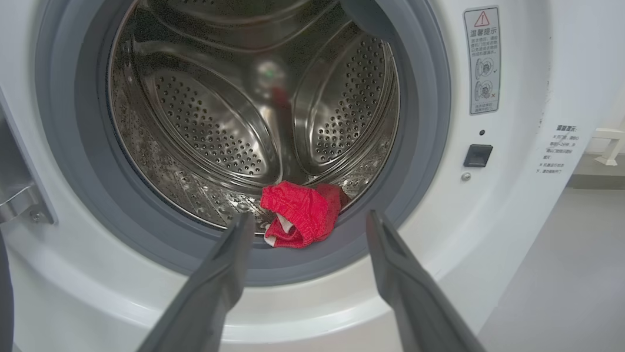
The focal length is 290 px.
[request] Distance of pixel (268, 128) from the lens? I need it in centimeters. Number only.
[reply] 57.8
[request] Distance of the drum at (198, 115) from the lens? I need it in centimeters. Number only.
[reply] 52.3
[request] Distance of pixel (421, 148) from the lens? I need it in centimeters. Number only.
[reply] 25.0
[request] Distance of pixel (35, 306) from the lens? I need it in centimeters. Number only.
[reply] 27.7
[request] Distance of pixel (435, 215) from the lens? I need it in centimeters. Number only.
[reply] 29.1
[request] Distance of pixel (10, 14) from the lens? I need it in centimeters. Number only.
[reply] 16.8
